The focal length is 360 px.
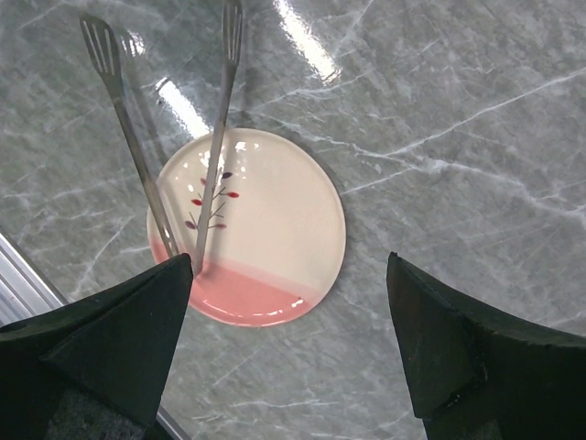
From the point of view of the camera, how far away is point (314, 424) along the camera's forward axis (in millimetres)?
427

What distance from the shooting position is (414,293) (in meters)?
0.112

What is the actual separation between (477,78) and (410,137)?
75 mm

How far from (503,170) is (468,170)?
0.102 feet

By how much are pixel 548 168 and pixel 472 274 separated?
0.121 meters

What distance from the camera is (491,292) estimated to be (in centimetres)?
36.1

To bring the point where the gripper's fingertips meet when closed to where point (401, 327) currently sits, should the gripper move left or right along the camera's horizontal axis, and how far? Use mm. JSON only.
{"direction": "right", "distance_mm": 41}

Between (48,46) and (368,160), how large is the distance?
349mm

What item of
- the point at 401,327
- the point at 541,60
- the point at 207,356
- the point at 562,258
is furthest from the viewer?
the point at 207,356

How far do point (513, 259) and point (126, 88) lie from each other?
424 mm

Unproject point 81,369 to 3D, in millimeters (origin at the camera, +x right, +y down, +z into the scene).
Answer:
(-47, 33, 77)

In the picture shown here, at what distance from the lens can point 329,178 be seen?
14.06 inches

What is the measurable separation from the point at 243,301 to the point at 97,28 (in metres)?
0.315

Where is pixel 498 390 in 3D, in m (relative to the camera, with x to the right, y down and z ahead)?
(0.036, 0.031, 0.064)

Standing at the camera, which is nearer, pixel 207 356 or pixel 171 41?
pixel 171 41

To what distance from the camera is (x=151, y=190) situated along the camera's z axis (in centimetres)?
37.7

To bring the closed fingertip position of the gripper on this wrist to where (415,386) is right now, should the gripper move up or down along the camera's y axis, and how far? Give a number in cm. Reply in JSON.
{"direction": "down", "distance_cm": 3.4}

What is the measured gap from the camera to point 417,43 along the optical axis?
0.320 m

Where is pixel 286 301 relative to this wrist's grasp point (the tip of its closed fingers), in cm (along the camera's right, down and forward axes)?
(-0.9, 7.0, 23.5)

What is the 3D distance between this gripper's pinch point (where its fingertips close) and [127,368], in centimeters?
7.0

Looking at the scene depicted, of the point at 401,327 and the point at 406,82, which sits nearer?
the point at 401,327

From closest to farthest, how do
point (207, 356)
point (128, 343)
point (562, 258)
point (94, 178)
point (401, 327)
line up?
point (128, 343) → point (401, 327) → point (562, 258) → point (94, 178) → point (207, 356)

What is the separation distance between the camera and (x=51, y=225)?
16.36 inches

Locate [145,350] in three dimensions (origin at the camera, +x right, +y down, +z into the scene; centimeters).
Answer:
(-4.6, 3.9, 10.6)

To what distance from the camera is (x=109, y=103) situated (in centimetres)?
37.2

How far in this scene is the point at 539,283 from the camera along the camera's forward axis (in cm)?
35.2

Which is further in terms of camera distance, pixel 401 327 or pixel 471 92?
pixel 471 92
